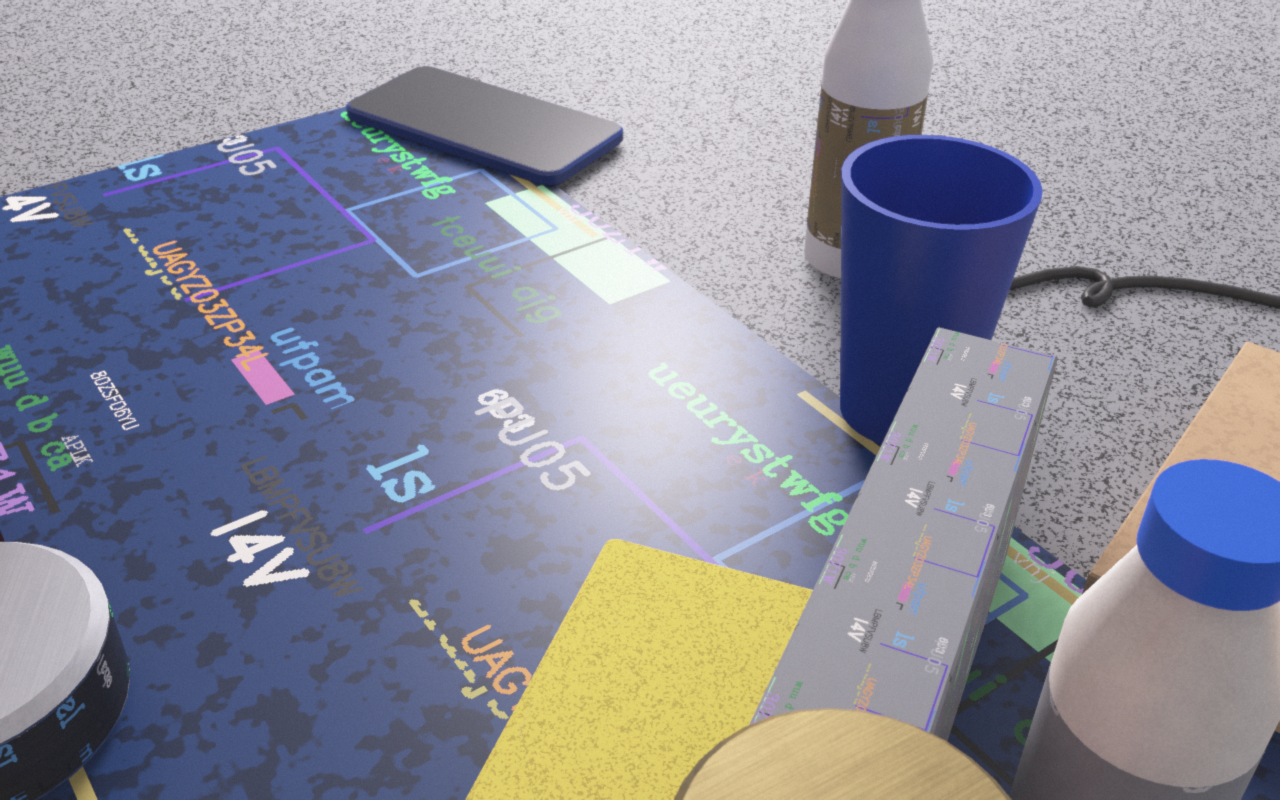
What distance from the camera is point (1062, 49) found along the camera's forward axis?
2.627 feet

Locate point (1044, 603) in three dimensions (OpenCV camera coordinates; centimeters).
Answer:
(13.4, 6.7, 42.6)

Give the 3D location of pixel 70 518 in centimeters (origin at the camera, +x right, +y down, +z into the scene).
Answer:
(-19.9, 4.2, 45.2)

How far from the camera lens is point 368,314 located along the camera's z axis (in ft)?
1.82

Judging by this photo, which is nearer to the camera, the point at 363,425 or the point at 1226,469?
the point at 1226,469

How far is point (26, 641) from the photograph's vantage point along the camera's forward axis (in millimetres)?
361

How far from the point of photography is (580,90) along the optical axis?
744 mm

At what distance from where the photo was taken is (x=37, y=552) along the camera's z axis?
1.276ft

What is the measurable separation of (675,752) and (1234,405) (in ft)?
0.85

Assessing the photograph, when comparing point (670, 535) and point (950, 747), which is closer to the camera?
point (950, 747)

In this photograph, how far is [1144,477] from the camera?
18.94 inches

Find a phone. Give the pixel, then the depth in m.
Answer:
(487, 124), 0.682 m

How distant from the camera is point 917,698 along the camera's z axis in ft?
0.93

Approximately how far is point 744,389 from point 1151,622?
0.879 feet

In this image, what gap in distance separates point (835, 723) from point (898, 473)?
0.12m

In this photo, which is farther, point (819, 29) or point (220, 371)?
point (819, 29)

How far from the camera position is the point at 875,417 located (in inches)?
19.00

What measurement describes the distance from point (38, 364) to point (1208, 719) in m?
0.45
